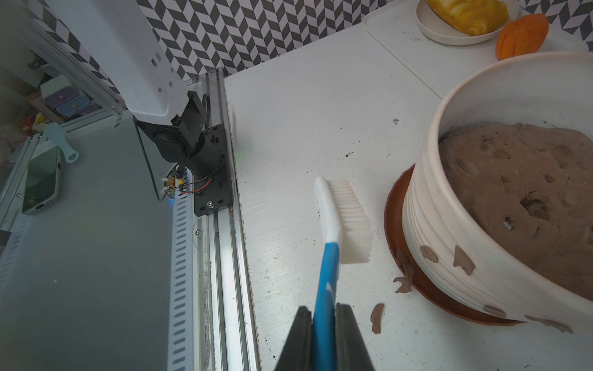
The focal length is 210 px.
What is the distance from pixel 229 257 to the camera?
0.33m

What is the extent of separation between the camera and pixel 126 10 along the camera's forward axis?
0.20 meters

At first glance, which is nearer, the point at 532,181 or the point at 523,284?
the point at 523,284

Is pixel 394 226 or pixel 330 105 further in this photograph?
pixel 330 105

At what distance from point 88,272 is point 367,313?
0.47m

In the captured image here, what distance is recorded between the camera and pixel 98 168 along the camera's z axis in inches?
18.25

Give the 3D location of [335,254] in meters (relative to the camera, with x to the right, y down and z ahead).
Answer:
(0.014, 0.028, 0.101)

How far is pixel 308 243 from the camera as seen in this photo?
318mm

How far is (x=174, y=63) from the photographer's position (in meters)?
0.52

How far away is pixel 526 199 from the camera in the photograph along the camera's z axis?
0.18m

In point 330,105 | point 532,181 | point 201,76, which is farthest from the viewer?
point 201,76

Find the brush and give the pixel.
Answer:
(346, 218)

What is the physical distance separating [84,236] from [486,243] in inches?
23.49

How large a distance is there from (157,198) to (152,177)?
50 mm

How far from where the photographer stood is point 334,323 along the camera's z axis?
79 millimetres

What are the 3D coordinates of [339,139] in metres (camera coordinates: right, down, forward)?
(0.060, -0.090, 0.386)

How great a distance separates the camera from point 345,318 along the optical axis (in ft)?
0.25

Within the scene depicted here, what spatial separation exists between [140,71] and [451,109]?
312 mm
